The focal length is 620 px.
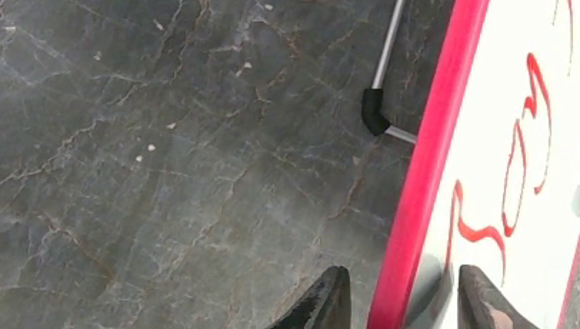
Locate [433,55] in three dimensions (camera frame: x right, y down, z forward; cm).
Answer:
(8.2, -6.3, 34.9)

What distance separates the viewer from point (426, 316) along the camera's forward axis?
13.3 centimetres

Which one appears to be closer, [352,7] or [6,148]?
[6,148]

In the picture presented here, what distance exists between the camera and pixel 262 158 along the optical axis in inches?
12.49

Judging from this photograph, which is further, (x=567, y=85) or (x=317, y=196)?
(x=317, y=196)

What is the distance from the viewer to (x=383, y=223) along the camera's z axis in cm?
33.9

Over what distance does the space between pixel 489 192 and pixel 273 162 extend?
17.0 cm

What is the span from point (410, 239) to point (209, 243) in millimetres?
196

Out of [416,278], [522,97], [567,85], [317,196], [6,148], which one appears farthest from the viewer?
[317,196]

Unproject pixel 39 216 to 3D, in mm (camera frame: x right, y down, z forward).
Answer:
(-104, 23, 286)

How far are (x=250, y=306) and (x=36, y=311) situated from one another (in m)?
0.09

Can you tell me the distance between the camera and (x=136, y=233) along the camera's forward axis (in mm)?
299

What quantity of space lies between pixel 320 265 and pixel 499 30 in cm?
20.8

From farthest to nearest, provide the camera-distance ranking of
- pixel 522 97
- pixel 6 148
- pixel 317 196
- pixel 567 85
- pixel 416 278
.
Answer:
pixel 317 196 > pixel 6 148 > pixel 567 85 > pixel 522 97 > pixel 416 278

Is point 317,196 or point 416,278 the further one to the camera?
point 317,196

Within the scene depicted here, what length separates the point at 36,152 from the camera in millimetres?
286

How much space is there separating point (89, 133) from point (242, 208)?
7.5 cm

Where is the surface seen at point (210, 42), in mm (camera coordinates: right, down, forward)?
(-36, -58, 309)

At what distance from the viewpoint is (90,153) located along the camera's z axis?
29.3cm

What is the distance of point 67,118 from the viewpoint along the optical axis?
0.29m

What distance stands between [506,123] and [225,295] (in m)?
0.19

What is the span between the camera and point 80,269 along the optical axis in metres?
0.29

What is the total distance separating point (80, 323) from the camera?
0.954 ft
